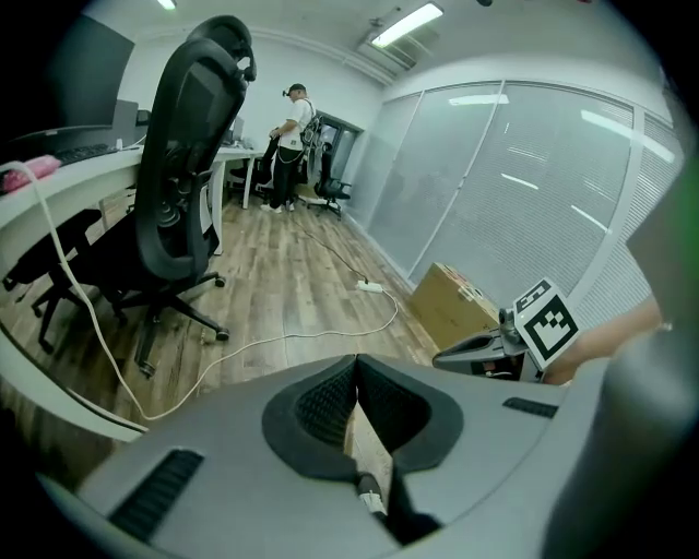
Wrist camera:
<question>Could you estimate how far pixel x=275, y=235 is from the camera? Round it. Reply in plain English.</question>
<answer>The distance between the lens and pixel x=275, y=235 is 1.6 m.</answer>
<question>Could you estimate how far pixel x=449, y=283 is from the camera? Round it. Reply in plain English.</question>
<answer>The distance between the lens and pixel x=449, y=283 is 1.1 m.</answer>
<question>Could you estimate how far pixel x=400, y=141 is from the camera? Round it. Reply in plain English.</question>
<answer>The distance between the lens and pixel x=400, y=141 is 1.9 m.</answer>
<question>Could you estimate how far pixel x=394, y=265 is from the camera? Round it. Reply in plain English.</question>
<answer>The distance between the lens and pixel x=394, y=265 is 2.0 m.</answer>
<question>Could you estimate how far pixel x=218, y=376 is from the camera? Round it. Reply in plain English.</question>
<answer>The distance between the lens and pixel x=218, y=376 is 0.5 m.</answer>
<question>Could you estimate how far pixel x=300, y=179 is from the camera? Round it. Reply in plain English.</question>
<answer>The distance between the lens and pixel x=300, y=179 is 2.1 m.</answer>
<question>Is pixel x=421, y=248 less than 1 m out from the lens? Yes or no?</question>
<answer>no</answer>
